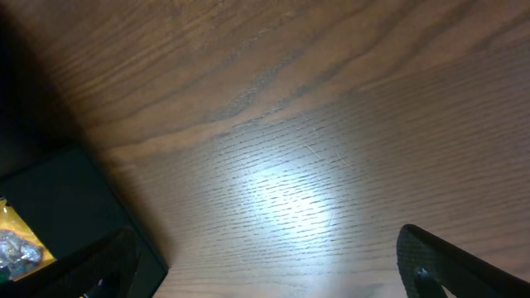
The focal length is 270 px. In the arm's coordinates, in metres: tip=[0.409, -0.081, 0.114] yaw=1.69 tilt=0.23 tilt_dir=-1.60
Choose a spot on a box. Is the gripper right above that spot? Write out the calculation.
Box: at (58, 208)
Spot straight below the gripper: (301, 131)
Gap right in the image ≈ -0.193 m
Gap up in the image ≈ -0.064 m
Image right, in the arm's axes = (cos(yaw), sin(yaw)) = (cos(1.69), sin(1.69)) = (-0.119, 0.993)
Image up, in the arm's axes = (-sin(yaw), cos(yaw)) = (-0.993, -0.119)
Move = gap right × image right + gap up × image up = -0.193 × (-0.119, 0.993) + (-0.064) × (-0.993, -0.119) = (0.087, -0.184) m
Target = tip + move = (0.409, -0.081) + (0.087, -0.184) = (0.496, -0.265) m
Distance to move = √(0.087² + (-0.184)²) = 0.204 m
Lined up (within 0.02 m)? 0.204 ≥ 0.02, so no
